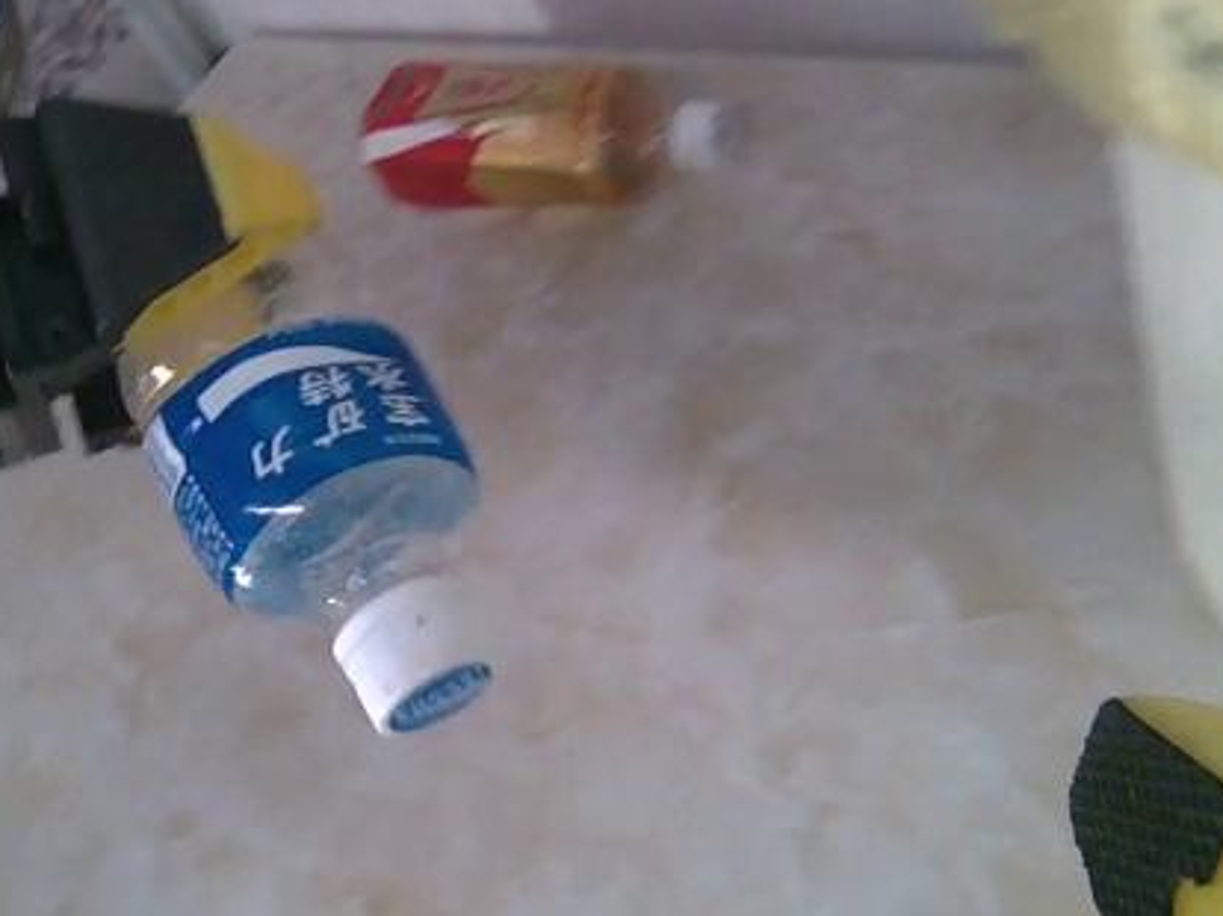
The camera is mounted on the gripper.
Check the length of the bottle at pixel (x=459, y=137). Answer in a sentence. Measured end to end, the bottle at pixel (x=459, y=137) is approximately 18.6 centimetres.
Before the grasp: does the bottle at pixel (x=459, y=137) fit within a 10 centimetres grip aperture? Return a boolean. true
